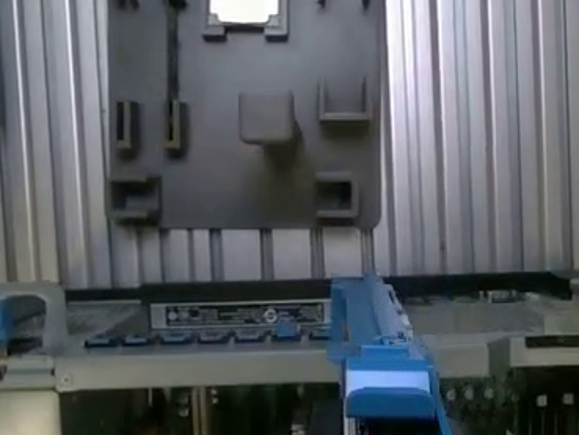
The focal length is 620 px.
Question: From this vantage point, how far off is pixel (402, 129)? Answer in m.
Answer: It's 0.474 meters away.

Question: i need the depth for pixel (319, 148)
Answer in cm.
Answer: Somewhere near 47.6 centimeters.

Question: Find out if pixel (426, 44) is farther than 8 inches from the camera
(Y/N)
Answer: Y

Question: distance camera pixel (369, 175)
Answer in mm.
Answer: About 475 millimeters.

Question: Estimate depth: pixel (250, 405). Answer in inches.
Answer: That's 18.6 inches.

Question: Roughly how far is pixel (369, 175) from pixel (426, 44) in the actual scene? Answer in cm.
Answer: Around 10.9 centimeters, point to point.

